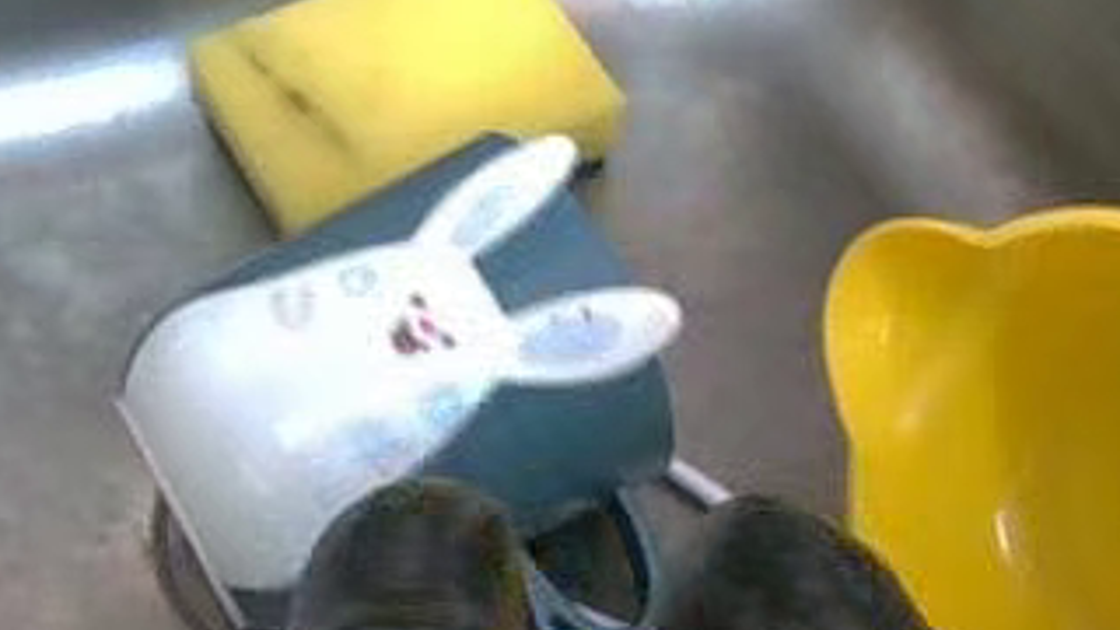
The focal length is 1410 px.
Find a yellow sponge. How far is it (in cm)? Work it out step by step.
Location: (358, 82)
Opposite edges: (236, 150), (576, 30)
Apparent size = √((576 − 236)² + (150 − 30)²) = 361 px
Actual size ≈ 9.0 cm
Distance = focal length × actual size ÷ apparent size = 1410 × 9.0 ÷ 361 = 35.2 cm
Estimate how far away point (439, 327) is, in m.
0.253
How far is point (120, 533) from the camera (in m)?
0.302
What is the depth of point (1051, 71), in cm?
32.8
